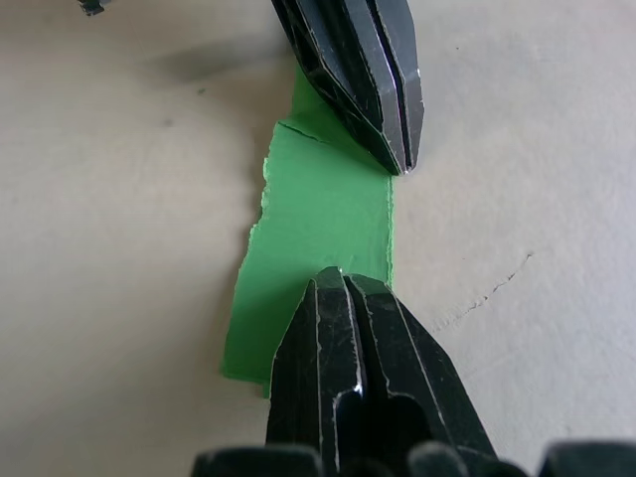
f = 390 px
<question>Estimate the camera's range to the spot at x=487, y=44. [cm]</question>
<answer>I'd say 14.6 centimetres.</answer>
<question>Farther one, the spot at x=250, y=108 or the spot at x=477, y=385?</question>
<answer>The spot at x=250, y=108 is more distant.</answer>
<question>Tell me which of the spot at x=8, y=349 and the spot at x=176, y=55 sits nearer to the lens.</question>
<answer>I'd say the spot at x=8, y=349.</answer>
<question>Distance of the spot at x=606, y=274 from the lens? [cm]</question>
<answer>Around 11.4 centimetres.</answer>
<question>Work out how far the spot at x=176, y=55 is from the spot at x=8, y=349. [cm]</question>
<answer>It's about 9.9 centimetres.</answer>
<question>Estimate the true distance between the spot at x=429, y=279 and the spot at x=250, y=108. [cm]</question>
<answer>Roughly 7.7 centimetres.</answer>
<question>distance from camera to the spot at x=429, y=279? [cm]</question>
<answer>About 10.8 centimetres.</answer>
